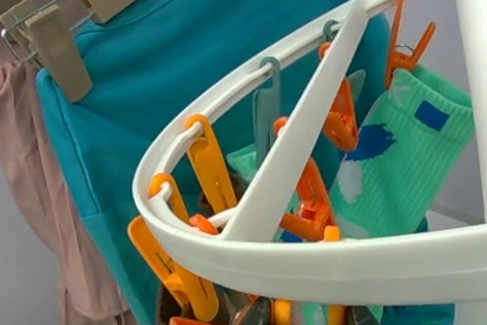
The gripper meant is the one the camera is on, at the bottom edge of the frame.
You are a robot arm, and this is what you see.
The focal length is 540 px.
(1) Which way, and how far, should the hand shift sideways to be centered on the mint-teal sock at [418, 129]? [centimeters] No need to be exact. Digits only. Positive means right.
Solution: 8
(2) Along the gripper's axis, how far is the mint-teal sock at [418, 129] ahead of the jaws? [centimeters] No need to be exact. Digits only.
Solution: 25
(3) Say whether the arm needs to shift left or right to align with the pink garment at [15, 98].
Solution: left
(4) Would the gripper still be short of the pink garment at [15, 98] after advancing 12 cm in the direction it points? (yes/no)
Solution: yes
